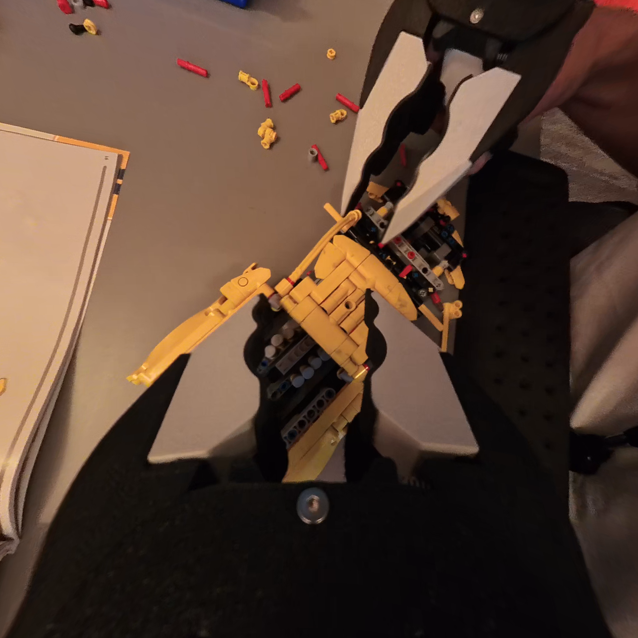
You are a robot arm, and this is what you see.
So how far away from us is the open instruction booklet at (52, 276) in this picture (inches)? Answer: Approximately 7.2 inches.
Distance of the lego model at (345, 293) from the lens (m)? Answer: 0.153 meters or so.
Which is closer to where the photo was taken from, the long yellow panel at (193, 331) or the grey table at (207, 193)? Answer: The long yellow panel.
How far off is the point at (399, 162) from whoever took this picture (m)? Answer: Roughly 0.252 meters from the viewpoint.
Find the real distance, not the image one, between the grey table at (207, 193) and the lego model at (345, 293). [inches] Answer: I'd say 5.8 inches.
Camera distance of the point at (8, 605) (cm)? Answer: 15.4 centimeters from the camera.
